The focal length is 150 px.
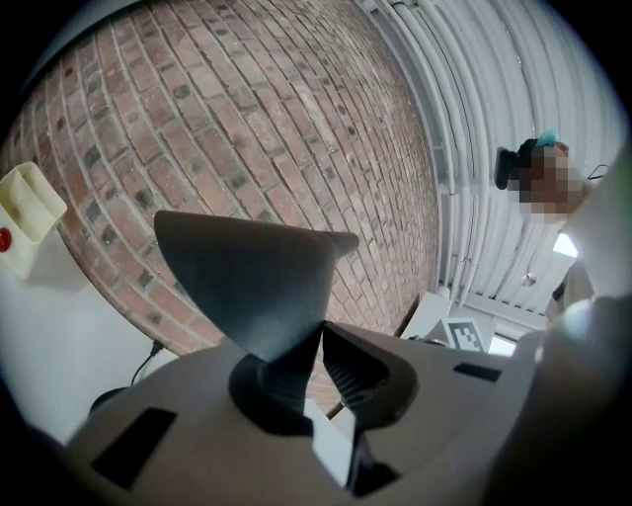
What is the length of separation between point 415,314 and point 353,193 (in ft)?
4.04

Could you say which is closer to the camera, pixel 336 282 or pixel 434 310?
pixel 336 282

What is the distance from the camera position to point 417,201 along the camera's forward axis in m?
0.82

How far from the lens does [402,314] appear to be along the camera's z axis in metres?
1.09

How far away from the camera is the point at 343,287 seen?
0.54m

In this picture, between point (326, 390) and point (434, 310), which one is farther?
point (434, 310)

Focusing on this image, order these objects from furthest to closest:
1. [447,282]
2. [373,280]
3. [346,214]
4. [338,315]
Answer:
[447,282] > [373,280] > [338,315] > [346,214]

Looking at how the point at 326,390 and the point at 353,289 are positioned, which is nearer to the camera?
the point at 353,289

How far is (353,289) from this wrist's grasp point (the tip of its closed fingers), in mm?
504

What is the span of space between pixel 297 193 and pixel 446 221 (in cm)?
170.2

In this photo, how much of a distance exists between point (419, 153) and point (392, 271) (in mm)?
792

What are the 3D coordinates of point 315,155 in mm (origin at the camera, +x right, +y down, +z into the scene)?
(-3, -265, 366)

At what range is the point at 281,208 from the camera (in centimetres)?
34.8

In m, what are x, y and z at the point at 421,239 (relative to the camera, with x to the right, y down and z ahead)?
(0.778, -0.097, 0.979)

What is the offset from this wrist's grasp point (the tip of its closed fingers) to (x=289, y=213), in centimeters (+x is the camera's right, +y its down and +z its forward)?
(-7.5, -15.0, 25.3)

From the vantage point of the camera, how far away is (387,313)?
34.61 inches

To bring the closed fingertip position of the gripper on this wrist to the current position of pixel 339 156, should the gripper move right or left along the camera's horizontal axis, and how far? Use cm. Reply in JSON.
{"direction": "right", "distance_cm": 6.1}

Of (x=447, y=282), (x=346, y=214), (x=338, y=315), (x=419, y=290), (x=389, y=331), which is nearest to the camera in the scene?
(x=346, y=214)

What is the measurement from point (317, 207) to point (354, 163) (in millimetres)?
216

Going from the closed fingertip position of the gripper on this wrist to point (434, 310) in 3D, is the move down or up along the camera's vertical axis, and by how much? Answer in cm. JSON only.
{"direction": "down", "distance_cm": 45.4}

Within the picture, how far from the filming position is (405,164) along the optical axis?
0.66m

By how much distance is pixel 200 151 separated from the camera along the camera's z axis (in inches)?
8.55

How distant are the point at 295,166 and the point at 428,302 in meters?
1.48

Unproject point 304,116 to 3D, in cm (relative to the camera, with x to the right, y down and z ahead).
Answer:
(-3.2, -36.7, 31.8)

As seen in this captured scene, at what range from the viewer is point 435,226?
1.23 metres

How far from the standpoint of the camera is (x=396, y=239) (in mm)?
725

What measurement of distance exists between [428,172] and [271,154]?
117.8 cm
